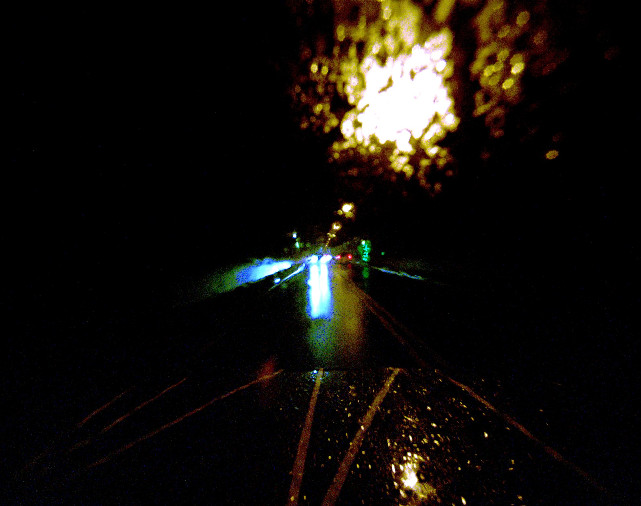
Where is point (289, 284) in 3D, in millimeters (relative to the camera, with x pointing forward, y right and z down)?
(12573, -1823, 1646)

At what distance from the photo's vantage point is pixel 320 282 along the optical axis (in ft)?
43.2

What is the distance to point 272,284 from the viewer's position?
11768mm

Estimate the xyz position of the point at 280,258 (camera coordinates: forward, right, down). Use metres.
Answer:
(20.58, -3.76, 0.27)

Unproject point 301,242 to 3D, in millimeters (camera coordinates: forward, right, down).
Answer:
(39673, -3511, -2296)

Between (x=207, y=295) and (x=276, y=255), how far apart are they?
11.3 metres

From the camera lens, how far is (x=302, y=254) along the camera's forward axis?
140ft

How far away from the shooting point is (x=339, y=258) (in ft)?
107

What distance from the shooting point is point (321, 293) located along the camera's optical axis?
9623 millimetres

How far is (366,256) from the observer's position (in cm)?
3435

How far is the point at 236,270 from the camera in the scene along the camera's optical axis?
9698 mm

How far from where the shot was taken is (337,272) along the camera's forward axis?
2069cm

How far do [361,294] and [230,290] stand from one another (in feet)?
16.9

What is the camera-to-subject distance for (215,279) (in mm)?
7805
